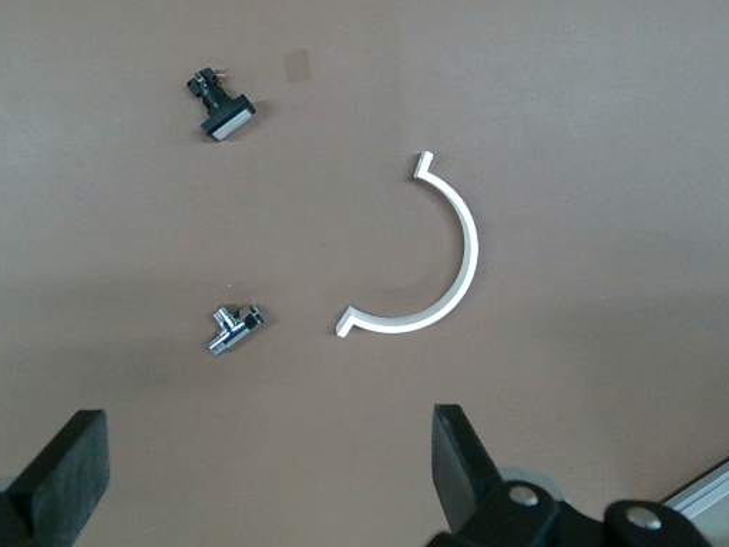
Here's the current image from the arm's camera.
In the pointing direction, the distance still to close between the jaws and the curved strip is 14.2 inches.
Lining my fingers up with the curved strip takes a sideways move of 2.2 inches right.
